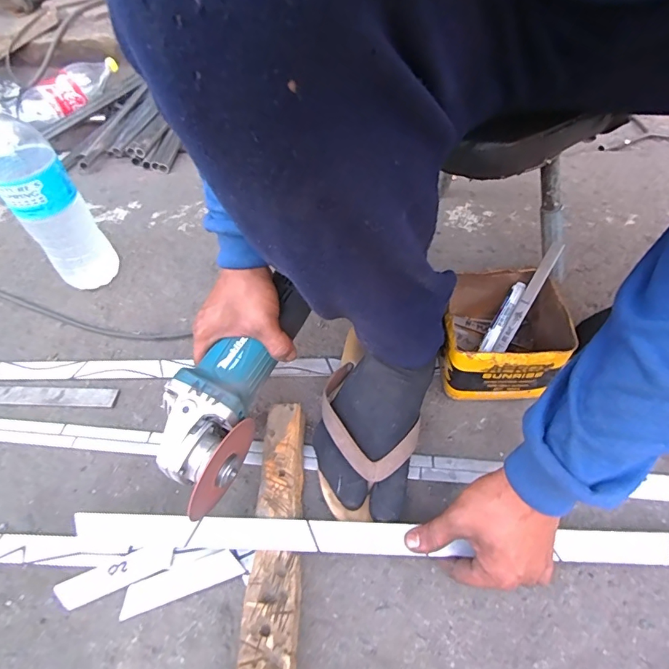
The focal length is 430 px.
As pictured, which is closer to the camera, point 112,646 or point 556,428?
point 556,428

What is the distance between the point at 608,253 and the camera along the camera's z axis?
2.002 ft

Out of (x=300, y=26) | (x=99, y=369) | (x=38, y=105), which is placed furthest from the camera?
(x=38, y=105)

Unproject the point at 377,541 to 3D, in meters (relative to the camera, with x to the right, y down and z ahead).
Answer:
(0.037, 0.179, 0.375)

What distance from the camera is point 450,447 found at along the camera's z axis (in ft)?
1.50

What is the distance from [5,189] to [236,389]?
1.193 feet

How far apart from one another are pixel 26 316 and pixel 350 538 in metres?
0.53

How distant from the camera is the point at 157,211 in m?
0.73

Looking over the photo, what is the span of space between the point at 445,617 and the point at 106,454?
0.37 metres

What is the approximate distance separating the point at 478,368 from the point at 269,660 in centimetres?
30.2

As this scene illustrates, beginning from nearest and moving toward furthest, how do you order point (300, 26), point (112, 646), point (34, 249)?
1. point (300, 26)
2. point (112, 646)
3. point (34, 249)

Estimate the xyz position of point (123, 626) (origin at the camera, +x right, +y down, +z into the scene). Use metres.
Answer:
(-0.179, 0.248, 0.367)

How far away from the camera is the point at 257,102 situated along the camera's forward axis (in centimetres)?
13.4

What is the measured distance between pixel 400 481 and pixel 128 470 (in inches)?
11.07

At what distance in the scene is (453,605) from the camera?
0.37 m

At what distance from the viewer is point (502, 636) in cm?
35.1

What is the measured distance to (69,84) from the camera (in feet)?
3.29

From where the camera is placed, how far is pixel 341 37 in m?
0.13

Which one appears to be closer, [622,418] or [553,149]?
[622,418]

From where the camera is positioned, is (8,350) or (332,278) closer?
(332,278)

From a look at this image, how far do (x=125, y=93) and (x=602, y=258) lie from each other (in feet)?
3.60

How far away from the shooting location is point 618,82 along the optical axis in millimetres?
333

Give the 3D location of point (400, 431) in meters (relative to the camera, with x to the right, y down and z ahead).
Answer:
(0.063, 0.092, 0.414)
